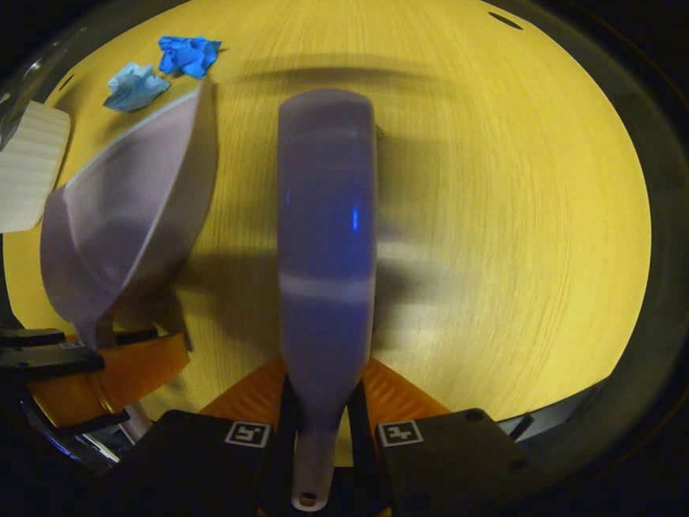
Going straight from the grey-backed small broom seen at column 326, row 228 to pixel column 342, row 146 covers 32 millimeters.
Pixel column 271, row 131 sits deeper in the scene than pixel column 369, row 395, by 44 millimeters.
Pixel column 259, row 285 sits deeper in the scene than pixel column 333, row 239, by 64 millimeters.
